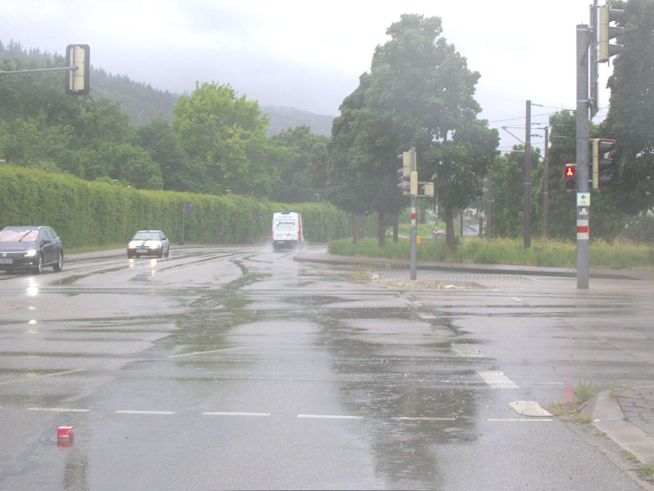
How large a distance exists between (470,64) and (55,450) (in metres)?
47.3

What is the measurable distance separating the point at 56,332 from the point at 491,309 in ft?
27.1

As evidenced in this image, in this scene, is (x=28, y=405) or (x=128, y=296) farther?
(x=128, y=296)

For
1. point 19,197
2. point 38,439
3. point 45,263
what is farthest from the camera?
point 19,197

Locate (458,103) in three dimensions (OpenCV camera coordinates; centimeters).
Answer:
(498, -531, 5286)

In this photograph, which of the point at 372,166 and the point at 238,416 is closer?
the point at 238,416

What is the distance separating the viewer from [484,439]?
31.6 feet

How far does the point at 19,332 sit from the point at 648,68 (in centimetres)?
3150

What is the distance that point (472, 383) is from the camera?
12.9m

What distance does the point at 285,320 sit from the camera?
2041 cm

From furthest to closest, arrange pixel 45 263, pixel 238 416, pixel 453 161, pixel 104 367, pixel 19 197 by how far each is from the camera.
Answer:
1. pixel 19 197
2. pixel 453 161
3. pixel 45 263
4. pixel 104 367
5. pixel 238 416

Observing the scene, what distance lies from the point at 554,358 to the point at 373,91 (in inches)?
1958

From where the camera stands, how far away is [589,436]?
9.98m

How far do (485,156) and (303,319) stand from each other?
113ft

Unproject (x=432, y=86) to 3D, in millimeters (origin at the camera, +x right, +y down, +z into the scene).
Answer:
(4014, -6017, 53245)

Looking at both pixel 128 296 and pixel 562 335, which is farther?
pixel 128 296

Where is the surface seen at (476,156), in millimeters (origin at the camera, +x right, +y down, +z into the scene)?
(5638, -3327, 52913)

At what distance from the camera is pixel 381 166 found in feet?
179

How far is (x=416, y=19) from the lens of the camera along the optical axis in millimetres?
54621

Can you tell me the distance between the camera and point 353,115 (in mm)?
65323

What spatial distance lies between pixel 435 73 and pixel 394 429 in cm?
4367

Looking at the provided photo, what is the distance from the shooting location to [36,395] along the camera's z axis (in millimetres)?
11895

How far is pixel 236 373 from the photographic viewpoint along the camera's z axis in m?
13.5
